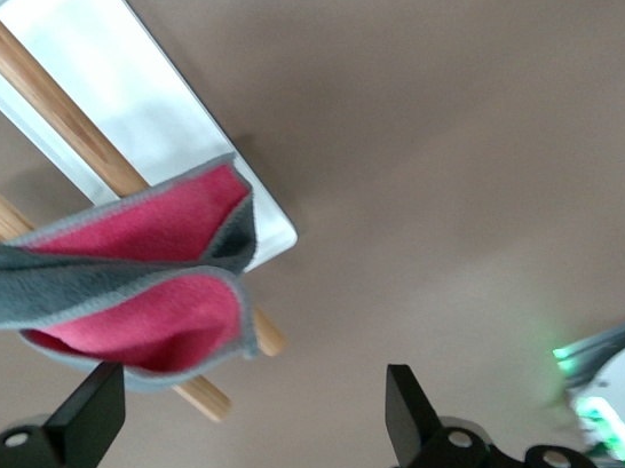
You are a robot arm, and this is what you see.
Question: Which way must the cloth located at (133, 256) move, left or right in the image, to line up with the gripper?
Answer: right

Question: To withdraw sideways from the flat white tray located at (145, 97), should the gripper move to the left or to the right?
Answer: right

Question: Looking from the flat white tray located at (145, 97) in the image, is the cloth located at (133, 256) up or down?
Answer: down

